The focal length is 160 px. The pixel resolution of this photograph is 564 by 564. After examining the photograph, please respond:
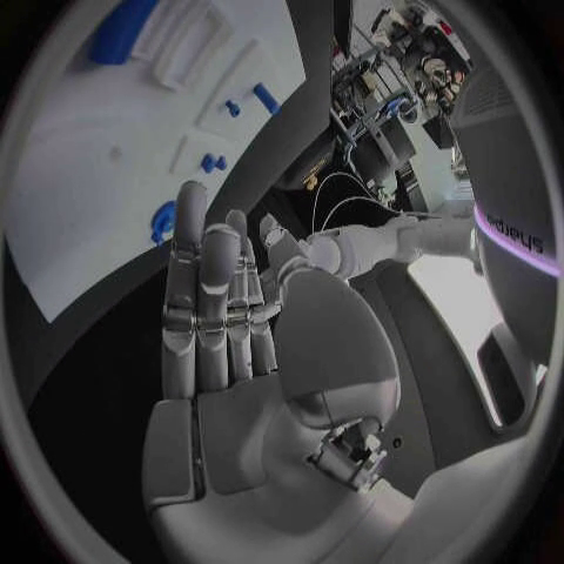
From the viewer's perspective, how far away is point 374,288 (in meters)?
2.682

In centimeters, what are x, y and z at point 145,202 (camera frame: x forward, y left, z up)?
(16.8, 19.1, 9.1)

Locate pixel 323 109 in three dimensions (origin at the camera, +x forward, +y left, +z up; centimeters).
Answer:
(37.4, -14.5, 43.5)

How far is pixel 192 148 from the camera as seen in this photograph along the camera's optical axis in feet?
0.569

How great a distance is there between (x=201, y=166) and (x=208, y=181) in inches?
3.04

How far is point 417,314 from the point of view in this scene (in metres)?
1.746

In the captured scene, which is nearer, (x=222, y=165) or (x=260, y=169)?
(x=222, y=165)

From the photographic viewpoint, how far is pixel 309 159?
1.257 m

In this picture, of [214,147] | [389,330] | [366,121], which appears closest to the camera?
[214,147]

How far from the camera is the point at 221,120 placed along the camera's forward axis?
0.170 m

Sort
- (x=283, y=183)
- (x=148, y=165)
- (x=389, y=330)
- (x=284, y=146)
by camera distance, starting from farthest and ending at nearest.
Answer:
(x=389, y=330) > (x=283, y=183) > (x=284, y=146) > (x=148, y=165)

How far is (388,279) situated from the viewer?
99.10 inches

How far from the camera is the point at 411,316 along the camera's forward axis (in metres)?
1.804

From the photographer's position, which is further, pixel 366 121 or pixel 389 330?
pixel 389 330

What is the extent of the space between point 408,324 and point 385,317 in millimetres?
402

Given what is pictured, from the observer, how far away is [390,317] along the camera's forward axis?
2.093 m

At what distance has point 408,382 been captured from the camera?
1.391 meters

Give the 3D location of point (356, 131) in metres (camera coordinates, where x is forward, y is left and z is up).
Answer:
(0.962, -0.638, 0.974)

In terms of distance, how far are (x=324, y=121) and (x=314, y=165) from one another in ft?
3.701

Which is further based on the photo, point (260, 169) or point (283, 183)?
point (283, 183)

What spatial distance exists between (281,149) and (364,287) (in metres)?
3.053

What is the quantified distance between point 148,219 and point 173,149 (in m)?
0.107

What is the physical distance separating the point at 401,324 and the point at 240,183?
2536mm
